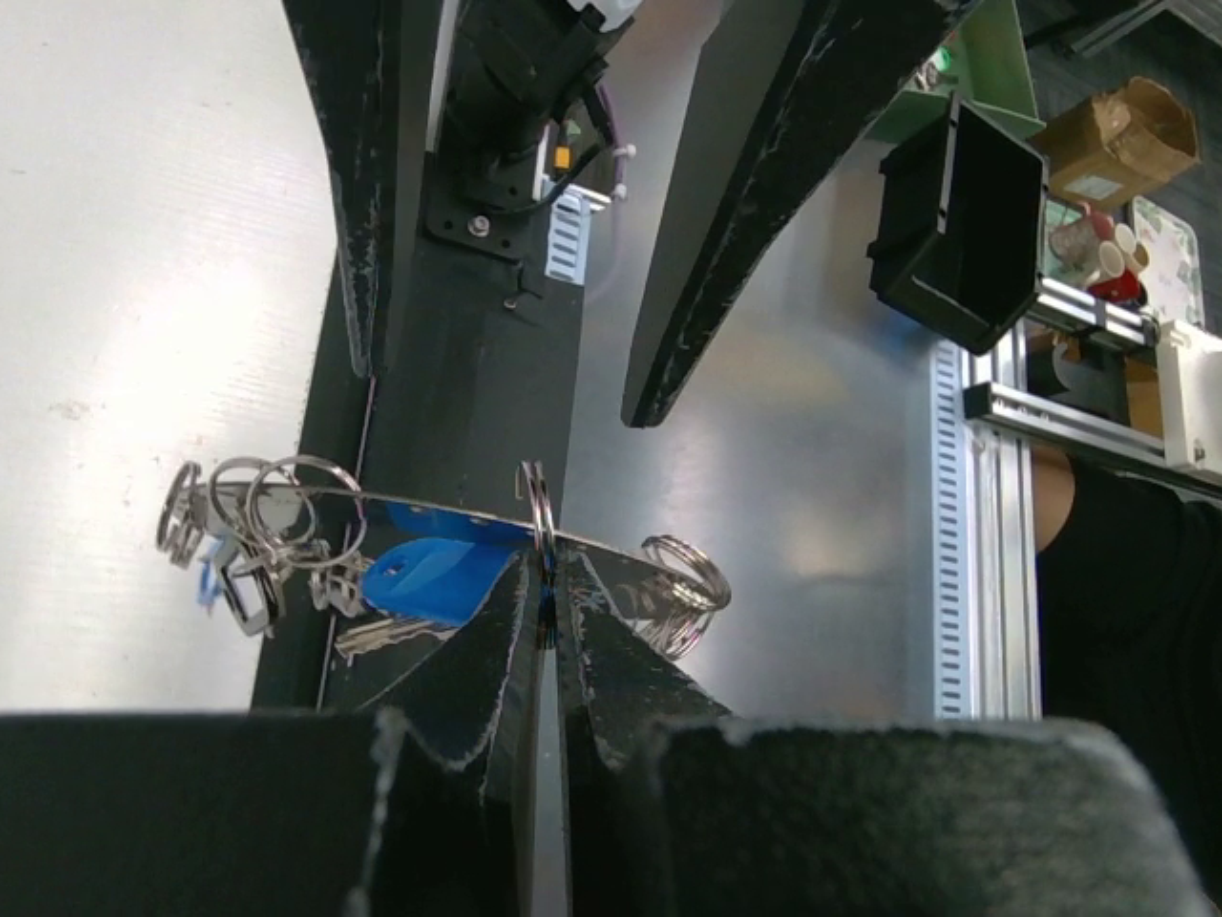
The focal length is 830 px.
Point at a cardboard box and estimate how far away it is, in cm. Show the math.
Location: (1117, 144)
Endpoints: (1095, 95), (1139, 193)
Size in the image = √((1139 − 1095)² + (193 − 95)²) = 107 px
True size ≈ 31.9 cm
Depth = focal length × true size ÷ size in the image = 830 × 31.9 ÷ 107 = 247.4 cm
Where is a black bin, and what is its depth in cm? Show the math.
Location: (984, 180)
Endpoints: (885, 175), (1040, 280)
Size in the image = √((1040 − 885)² + (280 − 175)²) = 187 px
True size ≈ 15.5 cm
Depth = focal length × true size ÷ size in the image = 830 × 15.5 ÷ 187 = 68.8 cm
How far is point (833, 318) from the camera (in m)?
0.679
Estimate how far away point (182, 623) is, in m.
0.425
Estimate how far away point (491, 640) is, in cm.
9.9
